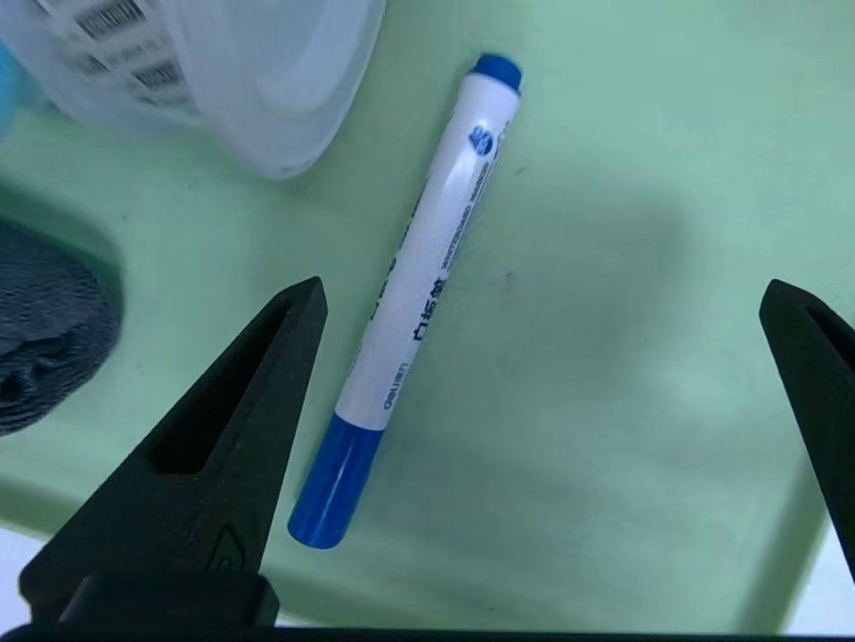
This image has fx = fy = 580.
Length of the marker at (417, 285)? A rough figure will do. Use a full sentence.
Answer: Measured along its longest side, the marker at (417, 285) is about 15 cm.
